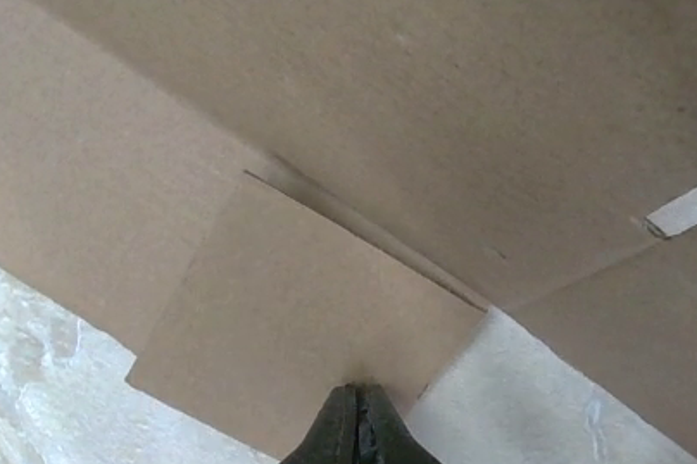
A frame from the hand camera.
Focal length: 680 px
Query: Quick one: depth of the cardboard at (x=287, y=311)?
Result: The scene depth at the cardboard at (x=287, y=311) is 15.3 cm.
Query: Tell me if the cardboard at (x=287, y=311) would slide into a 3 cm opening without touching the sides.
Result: no
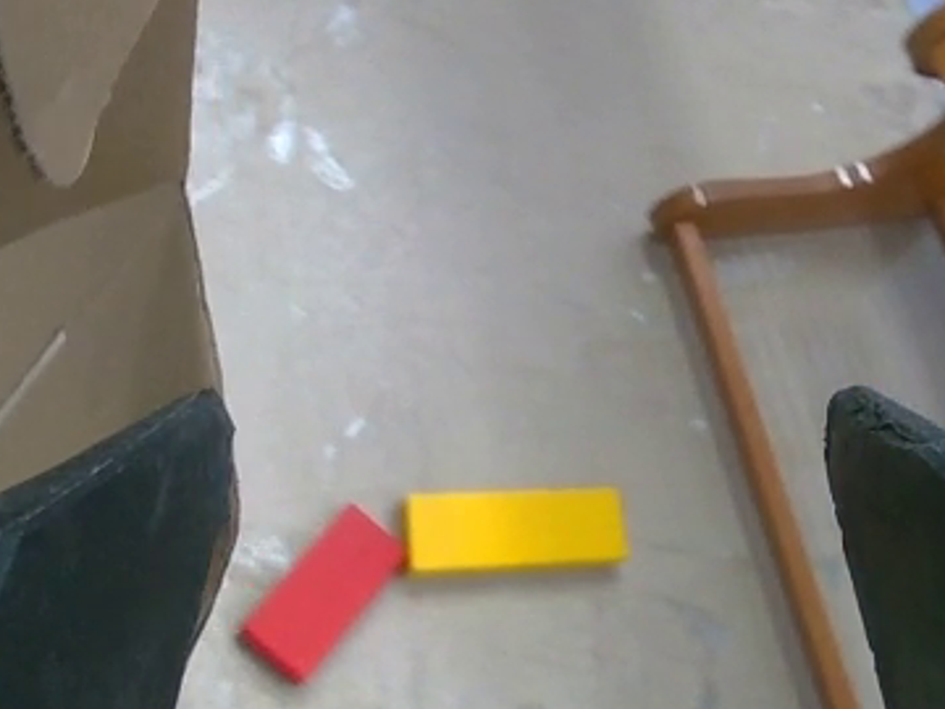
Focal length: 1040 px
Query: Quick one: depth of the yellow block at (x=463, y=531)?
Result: The scene depth at the yellow block at (x=463, y=531) is 38.2 cm.
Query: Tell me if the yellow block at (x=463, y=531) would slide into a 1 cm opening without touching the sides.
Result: no
